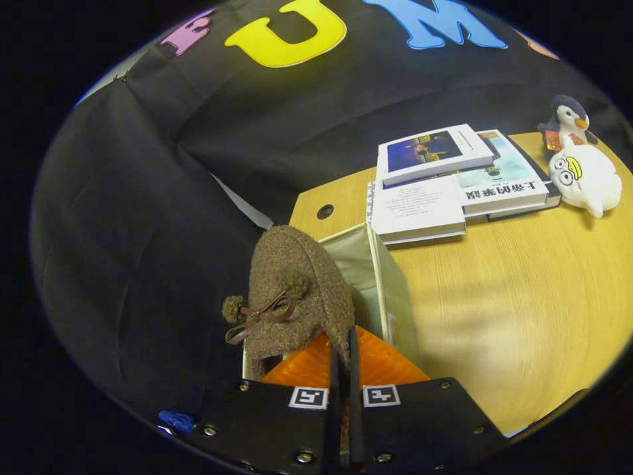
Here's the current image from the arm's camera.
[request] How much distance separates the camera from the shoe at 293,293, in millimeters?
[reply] Depth: 138 mm.
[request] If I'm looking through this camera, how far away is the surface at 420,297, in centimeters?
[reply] Looks like 30.2 cm.
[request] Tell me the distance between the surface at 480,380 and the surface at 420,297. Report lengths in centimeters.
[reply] Around 19.0 cm.
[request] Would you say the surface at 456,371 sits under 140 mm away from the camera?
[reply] No.
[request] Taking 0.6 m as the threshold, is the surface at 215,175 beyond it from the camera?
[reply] Yes.
